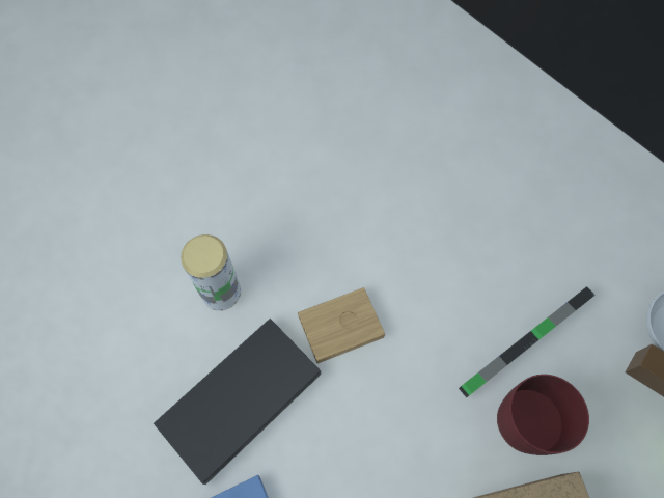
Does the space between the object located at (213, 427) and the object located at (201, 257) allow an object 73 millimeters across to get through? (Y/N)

N.

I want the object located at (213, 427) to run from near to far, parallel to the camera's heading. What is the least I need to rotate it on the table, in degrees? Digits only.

44

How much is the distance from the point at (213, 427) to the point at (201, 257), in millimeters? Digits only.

205

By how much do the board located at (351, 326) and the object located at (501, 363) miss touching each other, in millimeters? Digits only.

109

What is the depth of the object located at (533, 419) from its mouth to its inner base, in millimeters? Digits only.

68

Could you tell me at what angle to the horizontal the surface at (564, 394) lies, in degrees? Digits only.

87

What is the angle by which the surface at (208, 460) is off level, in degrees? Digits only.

0

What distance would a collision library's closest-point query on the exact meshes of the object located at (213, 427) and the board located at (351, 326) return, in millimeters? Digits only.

6

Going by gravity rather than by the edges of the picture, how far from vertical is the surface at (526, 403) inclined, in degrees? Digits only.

90

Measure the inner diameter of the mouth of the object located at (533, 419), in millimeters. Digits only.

82

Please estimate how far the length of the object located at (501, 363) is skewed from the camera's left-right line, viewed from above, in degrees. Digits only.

37

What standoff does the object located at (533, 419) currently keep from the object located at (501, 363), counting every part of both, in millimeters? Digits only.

26

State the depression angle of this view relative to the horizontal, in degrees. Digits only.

67

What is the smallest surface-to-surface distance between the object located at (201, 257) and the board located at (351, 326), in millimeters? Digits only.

81

